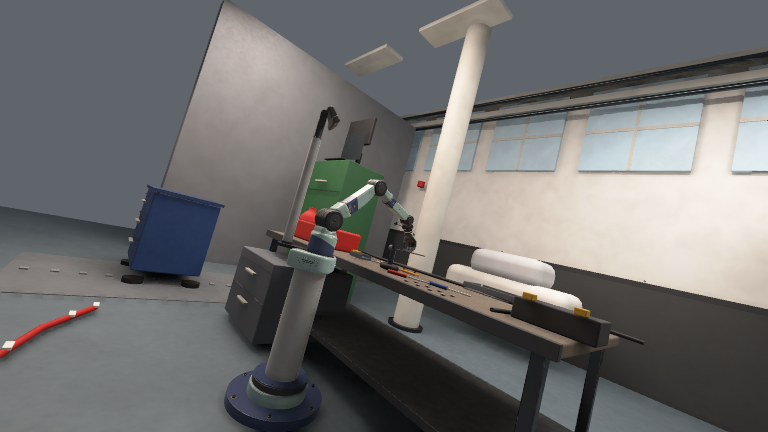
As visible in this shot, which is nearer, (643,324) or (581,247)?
(643,324)

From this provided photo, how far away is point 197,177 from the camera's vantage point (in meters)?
4.140

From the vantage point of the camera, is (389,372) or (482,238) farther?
(482,238)

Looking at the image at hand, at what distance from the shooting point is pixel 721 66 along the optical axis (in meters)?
3.609

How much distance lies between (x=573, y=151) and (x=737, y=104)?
1.678 meters

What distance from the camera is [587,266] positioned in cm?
415.7

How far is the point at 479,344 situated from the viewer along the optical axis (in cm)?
378.1

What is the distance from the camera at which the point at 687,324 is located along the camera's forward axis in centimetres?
334.9

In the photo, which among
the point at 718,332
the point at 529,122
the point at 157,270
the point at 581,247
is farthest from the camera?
the point at 529,122

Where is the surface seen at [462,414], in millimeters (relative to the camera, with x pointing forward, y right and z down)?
(1403, 366, 926)

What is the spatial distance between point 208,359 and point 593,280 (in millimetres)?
4488

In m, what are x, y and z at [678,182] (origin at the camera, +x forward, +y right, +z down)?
(3.700, 3.622, -0.412)

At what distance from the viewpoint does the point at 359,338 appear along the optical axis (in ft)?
6.752

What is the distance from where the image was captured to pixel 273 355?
1.517m

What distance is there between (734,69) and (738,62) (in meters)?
0.260

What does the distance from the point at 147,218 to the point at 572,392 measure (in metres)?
4.298

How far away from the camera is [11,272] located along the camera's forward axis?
7.351 feet

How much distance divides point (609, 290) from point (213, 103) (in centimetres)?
587.1

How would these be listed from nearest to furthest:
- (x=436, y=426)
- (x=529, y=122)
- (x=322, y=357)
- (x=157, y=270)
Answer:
1. (x=436, y=426)
2. (x=322, y=357)
3. (x=157, y=270)
4. (x=529, y=122)

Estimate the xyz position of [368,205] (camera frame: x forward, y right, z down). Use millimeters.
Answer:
(4196, -216, -146)

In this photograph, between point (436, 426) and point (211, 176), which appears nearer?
point (436, 426)

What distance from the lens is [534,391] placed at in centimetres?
97.2

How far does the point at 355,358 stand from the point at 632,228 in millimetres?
4092
